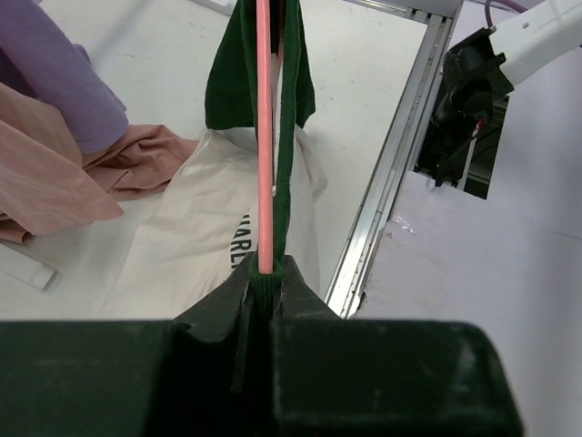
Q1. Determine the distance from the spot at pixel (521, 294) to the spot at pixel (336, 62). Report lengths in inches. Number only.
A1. 18.3

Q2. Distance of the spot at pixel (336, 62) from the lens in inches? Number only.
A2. 24.5

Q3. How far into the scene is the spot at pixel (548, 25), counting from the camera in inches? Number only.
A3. 15.0

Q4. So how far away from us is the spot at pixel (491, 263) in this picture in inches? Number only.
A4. 19.4

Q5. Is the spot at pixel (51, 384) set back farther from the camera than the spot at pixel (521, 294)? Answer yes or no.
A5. no

